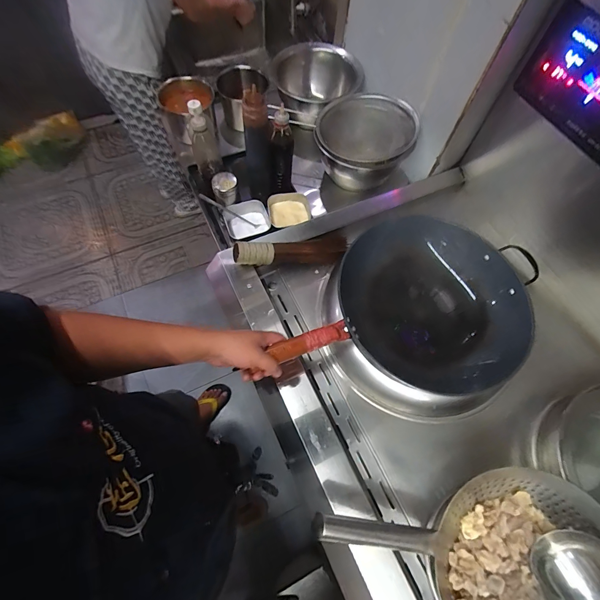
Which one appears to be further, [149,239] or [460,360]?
[149,239]

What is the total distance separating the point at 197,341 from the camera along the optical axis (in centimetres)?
46.9

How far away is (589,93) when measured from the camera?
56.3 cm

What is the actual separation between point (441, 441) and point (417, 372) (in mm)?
157

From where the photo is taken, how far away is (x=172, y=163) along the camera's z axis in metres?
1.369

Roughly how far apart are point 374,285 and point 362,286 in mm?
32

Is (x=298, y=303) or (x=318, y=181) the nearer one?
(x=298, y=303)

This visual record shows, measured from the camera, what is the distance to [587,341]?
741 mm

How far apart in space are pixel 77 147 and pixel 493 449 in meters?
2.015

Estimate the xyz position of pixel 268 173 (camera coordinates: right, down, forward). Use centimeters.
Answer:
(-8.3, -33.7, 86.5)

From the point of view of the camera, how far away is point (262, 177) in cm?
88.0

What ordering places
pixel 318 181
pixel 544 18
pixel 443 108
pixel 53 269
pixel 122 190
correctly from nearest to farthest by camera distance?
pixel 544 18
pixel 443 108
pixel 318 181
pixel 53 269
pixel 122 190

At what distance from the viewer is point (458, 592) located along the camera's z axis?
51.2 centimetres

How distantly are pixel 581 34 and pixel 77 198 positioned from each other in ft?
6.302

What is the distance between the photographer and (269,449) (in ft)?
4.521

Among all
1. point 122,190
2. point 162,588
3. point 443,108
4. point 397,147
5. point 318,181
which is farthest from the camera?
point 122,190

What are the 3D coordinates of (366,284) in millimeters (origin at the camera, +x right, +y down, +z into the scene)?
(136, -31, 659)

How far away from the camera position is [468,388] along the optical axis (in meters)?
0.595

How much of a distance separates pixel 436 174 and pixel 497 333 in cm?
47.9

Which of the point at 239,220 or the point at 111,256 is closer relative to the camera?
the point at 239,220

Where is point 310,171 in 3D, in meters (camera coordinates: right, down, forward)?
(0.032, -0.388, 0.982)

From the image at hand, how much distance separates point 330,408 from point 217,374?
2.877ft

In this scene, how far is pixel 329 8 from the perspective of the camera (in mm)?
1084
